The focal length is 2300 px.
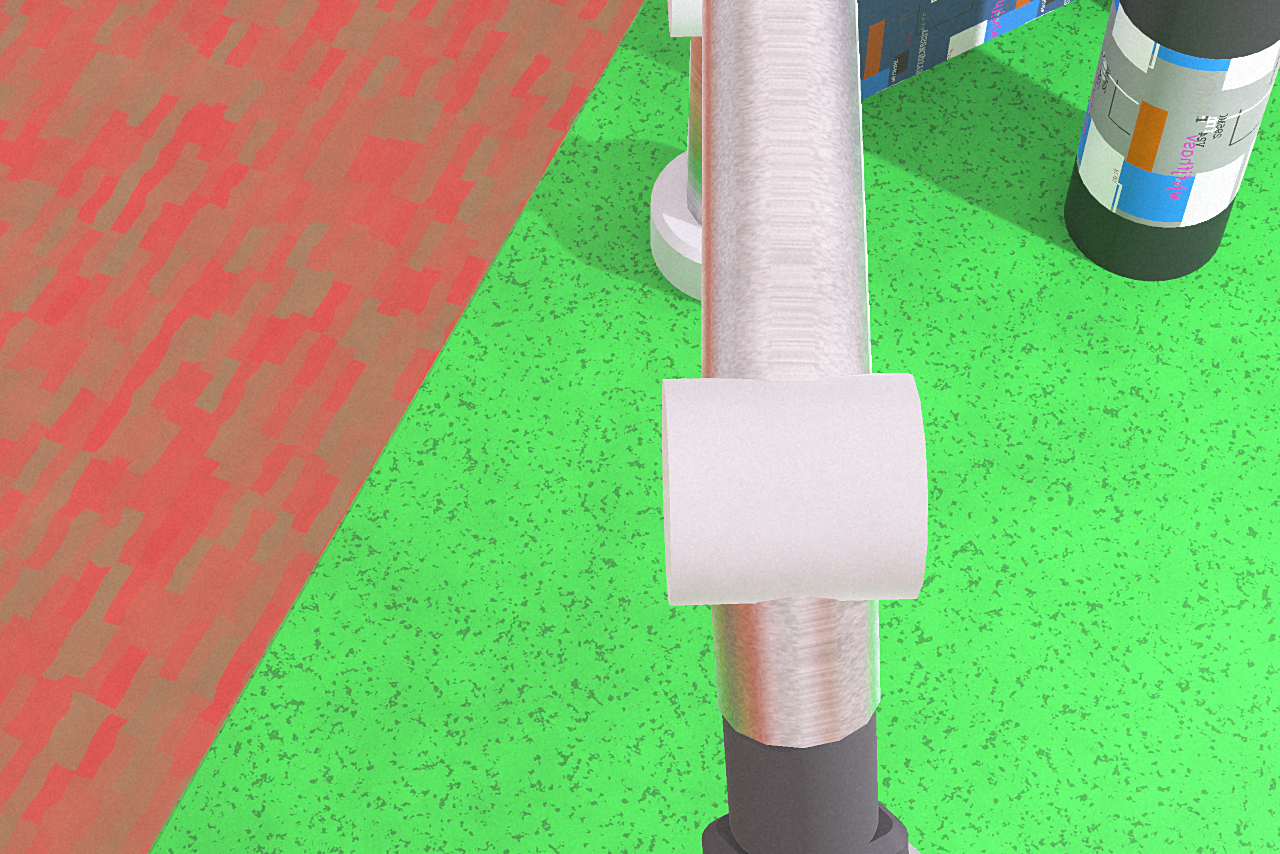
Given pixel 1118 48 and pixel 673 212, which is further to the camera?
pixel 673 212

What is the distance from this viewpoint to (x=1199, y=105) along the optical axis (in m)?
0.982

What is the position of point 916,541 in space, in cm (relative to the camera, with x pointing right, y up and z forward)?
(7.0, -2.9, 58.2)

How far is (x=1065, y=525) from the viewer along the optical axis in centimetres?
100.7

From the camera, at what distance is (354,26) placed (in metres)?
2.384

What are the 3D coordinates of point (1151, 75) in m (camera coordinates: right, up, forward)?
(0.218, 0.150, 0.979)

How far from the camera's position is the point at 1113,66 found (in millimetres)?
999

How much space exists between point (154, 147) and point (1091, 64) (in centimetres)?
133.7

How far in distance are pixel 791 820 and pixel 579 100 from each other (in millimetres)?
1742

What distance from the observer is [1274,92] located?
1.150m

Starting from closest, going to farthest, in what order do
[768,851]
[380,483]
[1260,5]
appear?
1. [768,851]
2. [1260,5]
3. [380,483]

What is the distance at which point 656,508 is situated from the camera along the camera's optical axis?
3.318 feet

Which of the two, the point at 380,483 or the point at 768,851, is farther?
the point at 380,483

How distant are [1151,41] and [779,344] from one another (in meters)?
0.427

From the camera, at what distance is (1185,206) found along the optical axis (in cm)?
103.8

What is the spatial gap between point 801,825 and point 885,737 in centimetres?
31.0

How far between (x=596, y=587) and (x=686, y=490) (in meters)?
0.415

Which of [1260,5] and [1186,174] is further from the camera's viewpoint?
[1186,174]

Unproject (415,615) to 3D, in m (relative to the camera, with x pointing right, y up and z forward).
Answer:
(-0.096, -0.080, 0.981)

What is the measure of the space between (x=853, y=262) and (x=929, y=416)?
16.57 inches

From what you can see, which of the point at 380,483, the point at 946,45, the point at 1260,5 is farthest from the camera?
the point at 946,45

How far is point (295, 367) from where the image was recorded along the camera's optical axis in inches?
84.16

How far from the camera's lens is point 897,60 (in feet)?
3.733
